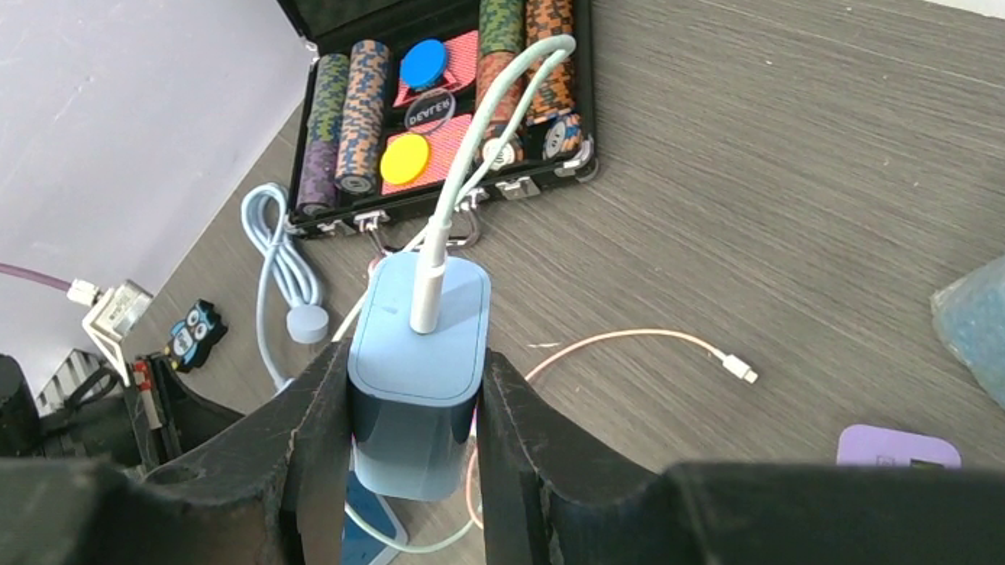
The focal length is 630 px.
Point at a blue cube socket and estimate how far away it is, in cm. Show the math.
Position in the image: (414, 373)
Endpoints: (348, 365), (479, 385)
Size in the image = √((479 − 348)² + (385 − 365)²) = 133 px
True size ≈ 2.6 cm
Depth = focal length × true size / size in the image = 630 × 2.6 / 133 = 12.3 cm
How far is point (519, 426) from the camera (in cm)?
9.5
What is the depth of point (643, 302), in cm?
43.3
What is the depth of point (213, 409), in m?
0.49
